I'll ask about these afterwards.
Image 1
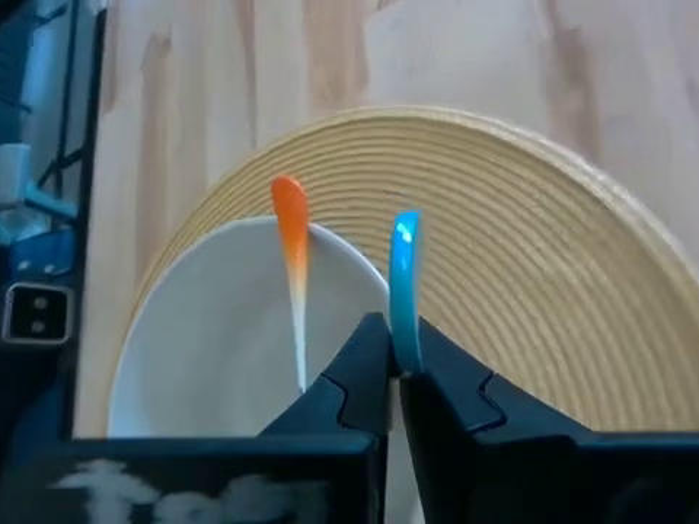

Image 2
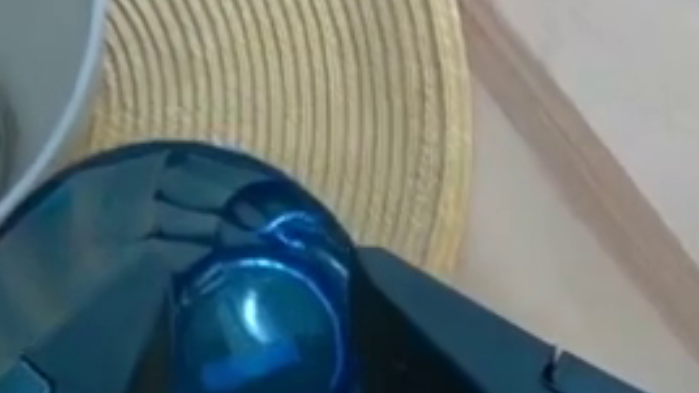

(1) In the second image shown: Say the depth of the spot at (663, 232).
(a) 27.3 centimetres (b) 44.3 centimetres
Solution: (a)
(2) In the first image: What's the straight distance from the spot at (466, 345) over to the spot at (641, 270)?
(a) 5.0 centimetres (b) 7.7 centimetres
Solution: (b)
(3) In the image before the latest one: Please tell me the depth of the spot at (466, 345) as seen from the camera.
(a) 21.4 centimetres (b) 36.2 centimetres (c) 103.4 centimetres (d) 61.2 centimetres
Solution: (a)
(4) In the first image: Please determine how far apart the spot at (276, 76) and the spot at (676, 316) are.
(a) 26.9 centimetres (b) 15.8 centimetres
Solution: (a)
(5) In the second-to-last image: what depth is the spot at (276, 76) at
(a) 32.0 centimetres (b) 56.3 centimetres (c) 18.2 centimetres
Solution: (a)
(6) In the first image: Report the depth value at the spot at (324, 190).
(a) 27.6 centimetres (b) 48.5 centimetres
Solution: (a)
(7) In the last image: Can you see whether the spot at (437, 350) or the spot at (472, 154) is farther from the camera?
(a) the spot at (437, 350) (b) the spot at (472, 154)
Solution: (b)
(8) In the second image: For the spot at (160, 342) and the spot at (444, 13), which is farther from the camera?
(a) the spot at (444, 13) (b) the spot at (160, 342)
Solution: (a)
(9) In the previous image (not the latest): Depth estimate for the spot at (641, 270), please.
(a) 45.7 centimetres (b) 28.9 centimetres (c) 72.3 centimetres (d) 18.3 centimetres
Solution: (d)
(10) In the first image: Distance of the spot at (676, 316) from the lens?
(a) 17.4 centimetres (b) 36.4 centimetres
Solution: (a)
